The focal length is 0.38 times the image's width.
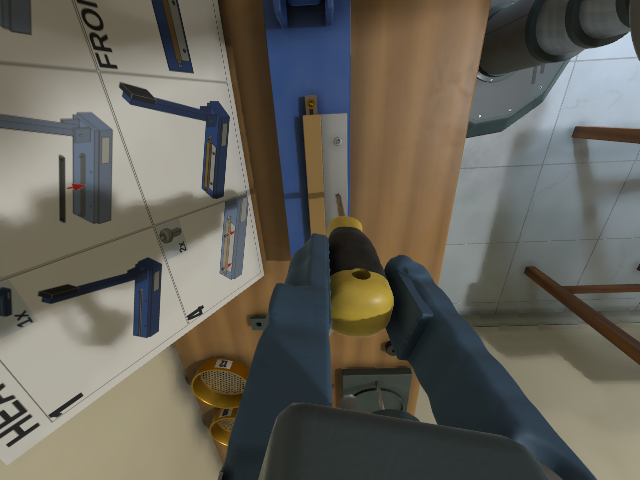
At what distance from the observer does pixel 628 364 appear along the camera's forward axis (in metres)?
1.173

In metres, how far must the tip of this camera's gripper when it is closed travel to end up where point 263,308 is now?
0.356

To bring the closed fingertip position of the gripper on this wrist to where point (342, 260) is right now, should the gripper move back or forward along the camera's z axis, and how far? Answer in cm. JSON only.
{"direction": "back", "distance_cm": 2.3}

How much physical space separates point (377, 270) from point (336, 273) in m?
0.020

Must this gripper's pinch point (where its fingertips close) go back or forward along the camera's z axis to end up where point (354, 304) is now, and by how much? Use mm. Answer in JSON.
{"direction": "back", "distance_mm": 43}

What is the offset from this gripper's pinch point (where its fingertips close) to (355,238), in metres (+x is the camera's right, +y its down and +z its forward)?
(0.019, -0.013, 0.001)

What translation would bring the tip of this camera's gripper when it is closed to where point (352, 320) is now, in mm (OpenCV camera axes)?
(12, 22, -40)

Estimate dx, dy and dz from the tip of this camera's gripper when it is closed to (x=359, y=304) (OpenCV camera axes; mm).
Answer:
(15, 15, -43)

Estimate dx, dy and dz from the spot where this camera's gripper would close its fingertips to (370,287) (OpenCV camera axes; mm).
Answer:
(19, 8, -42)

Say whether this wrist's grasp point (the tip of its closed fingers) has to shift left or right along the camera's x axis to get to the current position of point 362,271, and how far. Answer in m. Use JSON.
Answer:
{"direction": "right", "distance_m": 0.018}

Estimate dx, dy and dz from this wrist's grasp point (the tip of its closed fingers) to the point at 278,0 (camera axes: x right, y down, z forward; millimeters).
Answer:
(-35, -201, 54)

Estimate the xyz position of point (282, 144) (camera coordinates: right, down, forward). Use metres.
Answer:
(-0.042, -0.108, 0.292)

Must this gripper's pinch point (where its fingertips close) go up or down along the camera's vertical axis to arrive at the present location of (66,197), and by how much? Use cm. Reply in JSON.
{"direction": "up", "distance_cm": 4.6}

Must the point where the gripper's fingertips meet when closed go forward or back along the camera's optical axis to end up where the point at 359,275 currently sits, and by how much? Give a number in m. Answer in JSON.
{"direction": "back", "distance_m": 0.029}

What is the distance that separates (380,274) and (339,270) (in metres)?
0.019

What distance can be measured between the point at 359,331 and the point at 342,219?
0.302 feet

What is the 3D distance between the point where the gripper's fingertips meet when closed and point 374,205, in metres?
0.253

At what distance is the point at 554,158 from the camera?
1.111m

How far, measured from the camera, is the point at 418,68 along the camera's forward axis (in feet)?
1.008

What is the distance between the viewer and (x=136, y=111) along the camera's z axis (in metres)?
0.234
